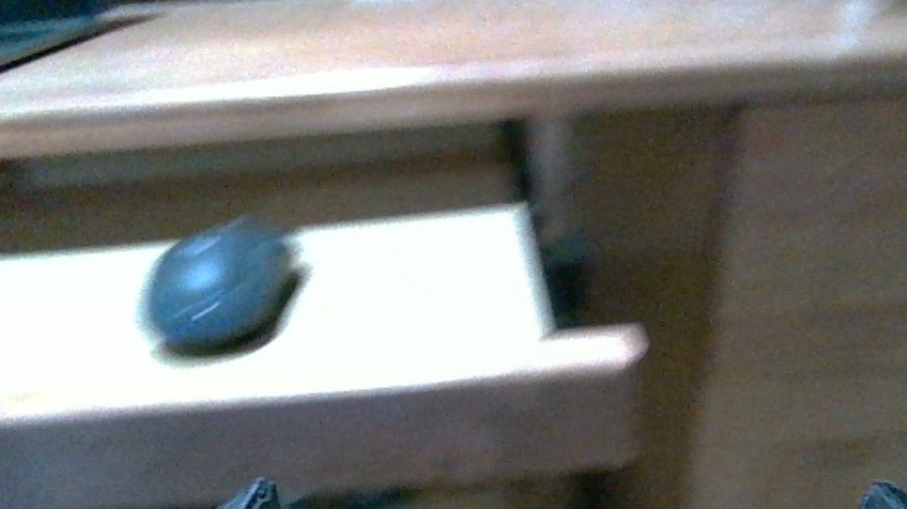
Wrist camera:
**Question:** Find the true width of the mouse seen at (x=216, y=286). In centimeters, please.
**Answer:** 6.6 centimeters wide.

